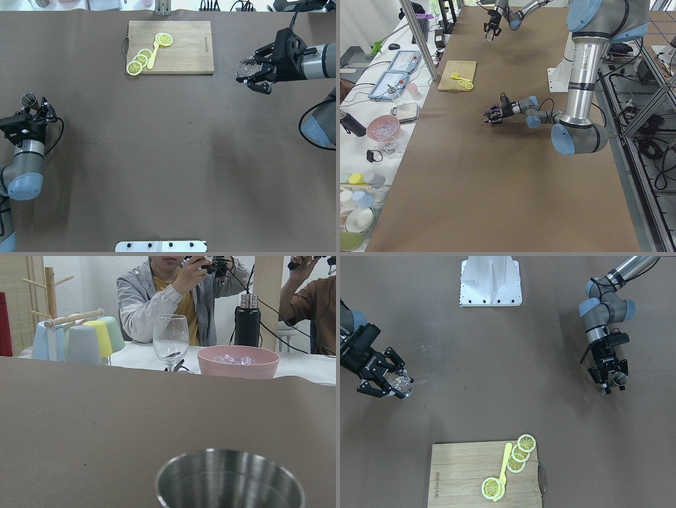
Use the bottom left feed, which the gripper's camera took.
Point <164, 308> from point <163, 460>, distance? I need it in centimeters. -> 93.6
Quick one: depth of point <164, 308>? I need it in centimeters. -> 120.0
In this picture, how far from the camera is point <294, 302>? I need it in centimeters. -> 145.8
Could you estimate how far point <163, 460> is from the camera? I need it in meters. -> 0.330
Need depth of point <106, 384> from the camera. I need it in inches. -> 21.4
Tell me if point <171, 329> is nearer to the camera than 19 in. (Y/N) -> N
